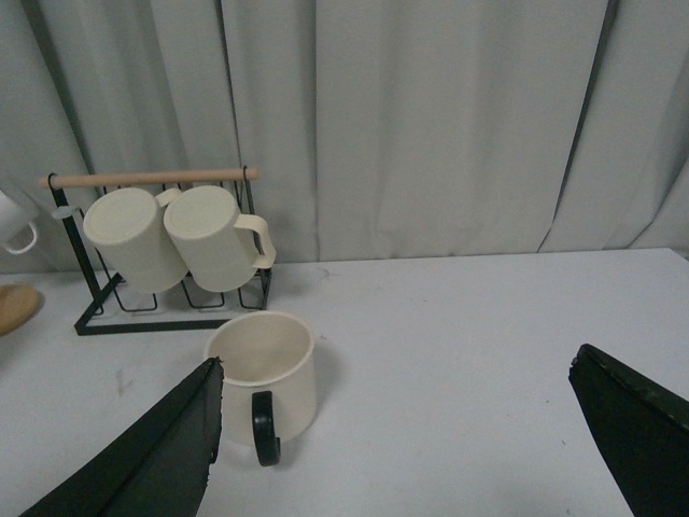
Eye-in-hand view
> Find the distance between the point at [426, 434] and the camera. Answer in a sentence.
I'd estimate 38.9cm.
> What is the distance between the point at [517, 456] and the point at [215, 207], measured point to point? Tell me briefly.
Approximately 36.6cm.
> Work out how far the point at [422, 177] is from the camera's viewpoint. Answer in a sentence.
It's roughly 56.3cm from the lens.
> Would the point at [134, 394] be farther from the viewpoint than the point at [517, 456]? True or false?
true
> I'd like the distance from the camera to the point at [184, 246]. Tell me briefly.
About 43.0cm from the camera.
> camera to the point at [215, 207] distance pls
Tell me briefly.
Roughly 43.9cm.
> Estimate the distance from the camera to the point at [520, 205]. Tell me briefly.
Maybe 59.2cm.
